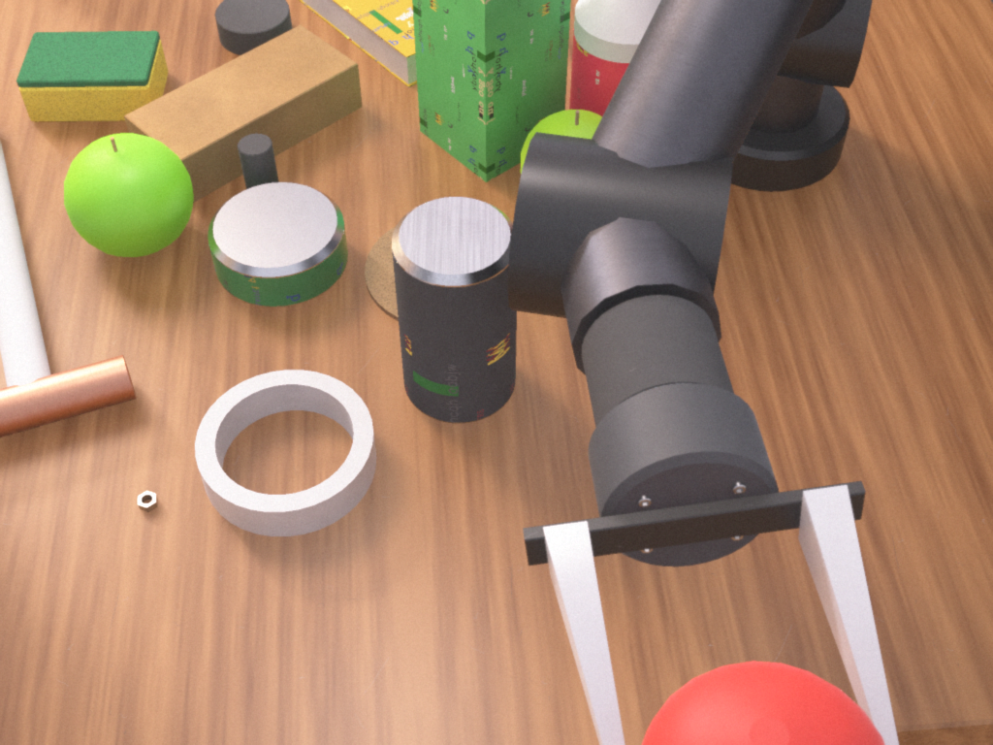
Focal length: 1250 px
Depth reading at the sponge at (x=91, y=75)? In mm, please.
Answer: 871 millimetres
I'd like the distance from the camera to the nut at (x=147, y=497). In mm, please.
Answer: 685 millimetres
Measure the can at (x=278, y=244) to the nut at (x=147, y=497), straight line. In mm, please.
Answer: 177 millimetres
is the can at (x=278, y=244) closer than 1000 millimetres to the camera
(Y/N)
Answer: Y
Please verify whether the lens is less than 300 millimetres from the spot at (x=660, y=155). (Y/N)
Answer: N
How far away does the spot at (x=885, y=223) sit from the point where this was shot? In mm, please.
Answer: 828 millimetres
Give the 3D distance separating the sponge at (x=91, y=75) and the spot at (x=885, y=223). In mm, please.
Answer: 555 millimetres
